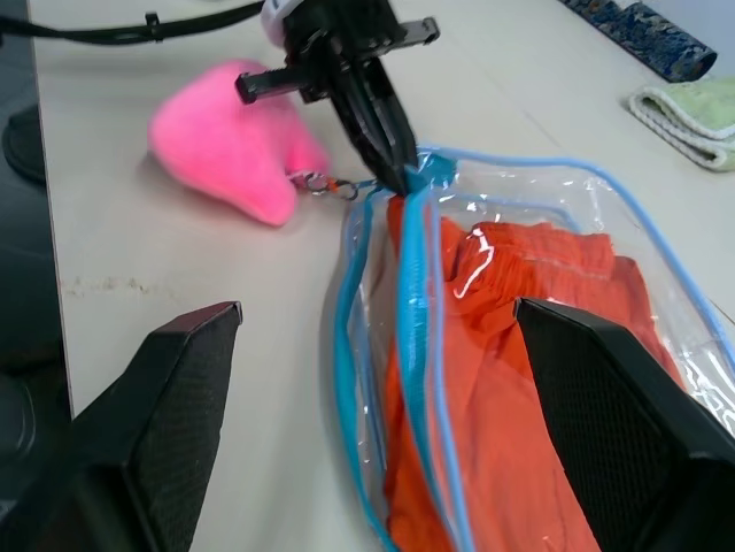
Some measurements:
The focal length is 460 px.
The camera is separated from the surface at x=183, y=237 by 24.2 cm.
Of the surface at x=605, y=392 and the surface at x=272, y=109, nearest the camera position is the surface at x=605, y=392.
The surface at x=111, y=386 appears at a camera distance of 6.3 cm.
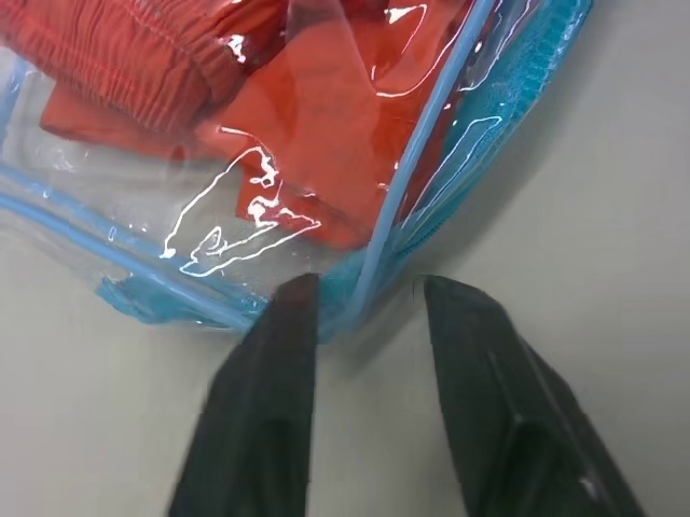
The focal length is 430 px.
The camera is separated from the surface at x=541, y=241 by 10.0 cm.
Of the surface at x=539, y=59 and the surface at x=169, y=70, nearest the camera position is the surface at x=539, y=59.
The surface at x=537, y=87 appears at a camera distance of 9.7 cm.
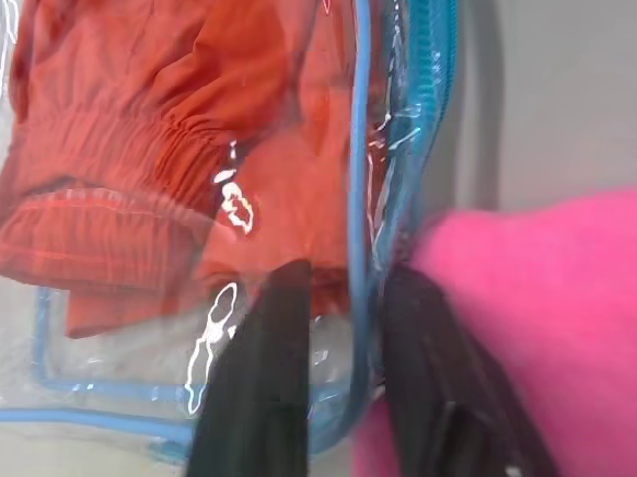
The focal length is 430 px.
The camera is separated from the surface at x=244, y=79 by 12.8 cm.
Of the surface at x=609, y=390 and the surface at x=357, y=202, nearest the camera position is the surface at x=609, y=390.
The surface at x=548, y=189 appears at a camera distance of 9.9 cm.
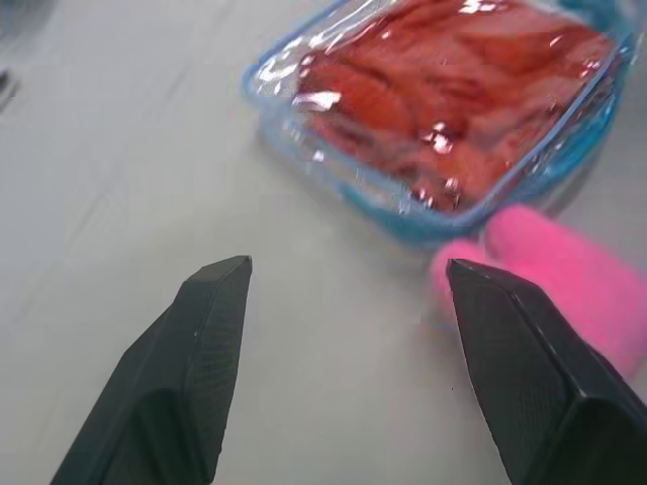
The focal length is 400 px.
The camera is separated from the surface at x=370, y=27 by 27.5 cm.
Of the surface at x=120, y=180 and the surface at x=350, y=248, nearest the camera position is the surface at x=350, y=248.
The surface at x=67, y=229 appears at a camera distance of 29.6 cm.
